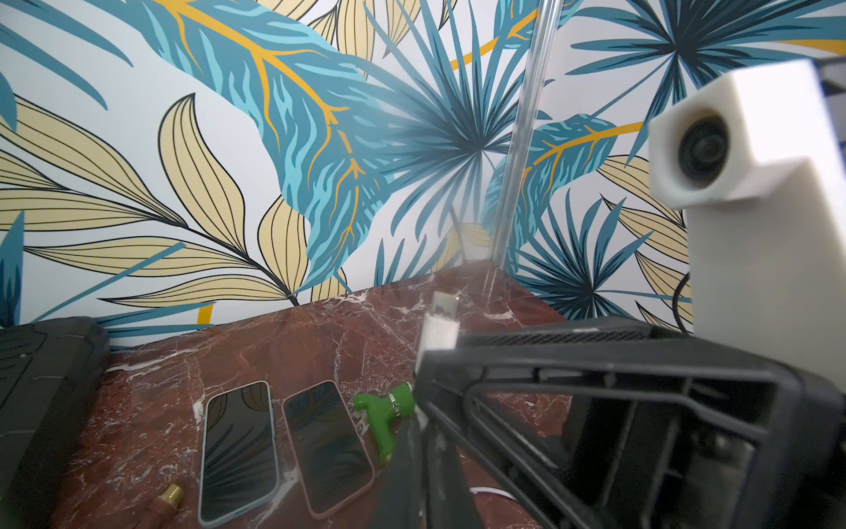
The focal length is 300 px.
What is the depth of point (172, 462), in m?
0.336
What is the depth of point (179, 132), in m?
0.400
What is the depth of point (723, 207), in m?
0.092
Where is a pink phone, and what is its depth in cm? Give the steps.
Position in the image: (327, 446)
Opposite edges: (297, 393), (347, 502)
Apparent span = √((347 − 297)² + (502 − 393)²) = 120 px
Real span ≈ 14.6 cm
Distance = focal length × real span ÷ apparent span = 300 × 14.6 ÷ 120 = 36.5 cm
